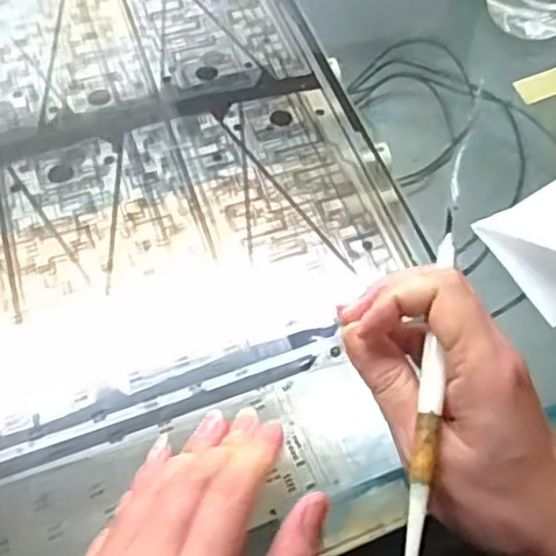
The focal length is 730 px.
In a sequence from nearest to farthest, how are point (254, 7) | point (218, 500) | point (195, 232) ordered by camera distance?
point (218, 500) < point (195, 232) < point (254, 7)

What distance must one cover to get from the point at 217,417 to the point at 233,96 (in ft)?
0.670

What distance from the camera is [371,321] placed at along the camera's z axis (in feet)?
0.975

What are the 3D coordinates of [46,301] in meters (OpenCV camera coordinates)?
(-0.112, 0.010, 0.373)

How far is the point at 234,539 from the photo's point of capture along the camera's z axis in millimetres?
275

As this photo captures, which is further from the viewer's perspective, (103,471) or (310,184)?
(310,184)

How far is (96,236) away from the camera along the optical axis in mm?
392

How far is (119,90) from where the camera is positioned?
1.459 feet

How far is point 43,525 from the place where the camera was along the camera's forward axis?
12.73 inches

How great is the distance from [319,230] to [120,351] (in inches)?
4.64

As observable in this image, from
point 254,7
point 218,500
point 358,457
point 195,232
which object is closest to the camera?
point 218,500

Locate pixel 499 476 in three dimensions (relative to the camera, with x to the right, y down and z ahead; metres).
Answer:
(0.083, 0.073, 0.277)

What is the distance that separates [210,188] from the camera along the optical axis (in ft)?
1.335

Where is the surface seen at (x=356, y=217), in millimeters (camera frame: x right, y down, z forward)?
(43, -34, 398)

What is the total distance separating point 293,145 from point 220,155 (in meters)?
0.042

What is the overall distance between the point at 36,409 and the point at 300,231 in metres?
0.152

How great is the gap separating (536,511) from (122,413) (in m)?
0.181

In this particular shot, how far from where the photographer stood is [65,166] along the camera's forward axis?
416 millimetres

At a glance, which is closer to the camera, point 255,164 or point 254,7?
point 255,164

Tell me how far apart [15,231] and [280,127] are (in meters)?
0.156

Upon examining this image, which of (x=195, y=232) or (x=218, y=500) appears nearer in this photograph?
(x=218, y=500)

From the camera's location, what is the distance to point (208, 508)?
10.99 inches

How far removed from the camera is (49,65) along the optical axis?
456mm
